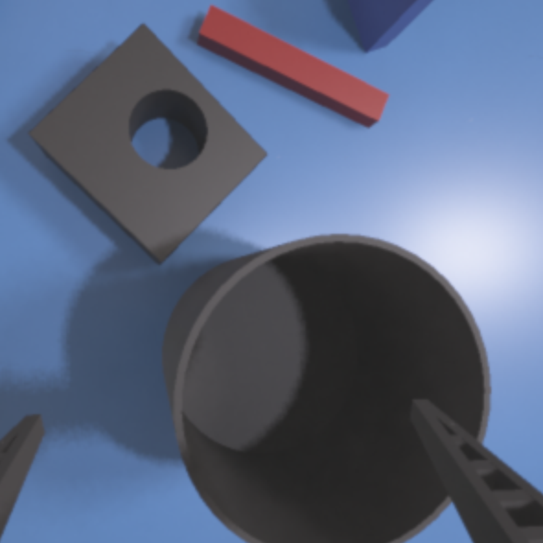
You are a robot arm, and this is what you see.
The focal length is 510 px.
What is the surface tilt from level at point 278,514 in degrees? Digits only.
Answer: 90
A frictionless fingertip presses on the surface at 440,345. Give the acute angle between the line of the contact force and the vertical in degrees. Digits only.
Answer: 90
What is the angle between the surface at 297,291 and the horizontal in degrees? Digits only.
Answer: 0
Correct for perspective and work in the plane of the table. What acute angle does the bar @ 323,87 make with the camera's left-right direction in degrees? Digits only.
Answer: 22
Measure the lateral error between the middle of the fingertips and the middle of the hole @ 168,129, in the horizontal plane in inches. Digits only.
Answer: 4.2
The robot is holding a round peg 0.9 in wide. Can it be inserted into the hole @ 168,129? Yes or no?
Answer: yes
